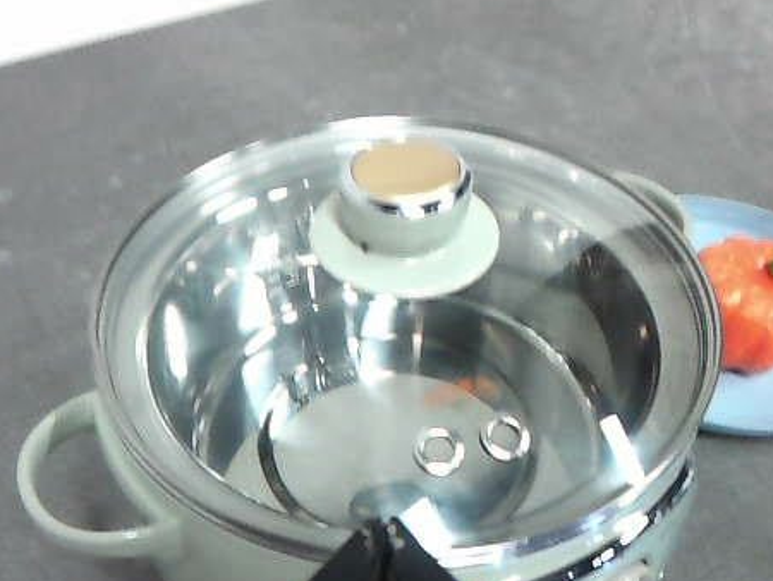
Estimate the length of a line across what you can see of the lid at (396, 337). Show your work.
Actual size: about 23.4 cm
Opposite edges: (97, 318), (717, 359)
Size in the image = sqrt((717 - 97)^2 + (359 - 318)^2) = 621 px
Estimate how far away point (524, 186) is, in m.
0.375
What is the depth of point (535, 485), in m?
0.379
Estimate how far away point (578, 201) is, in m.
0.362
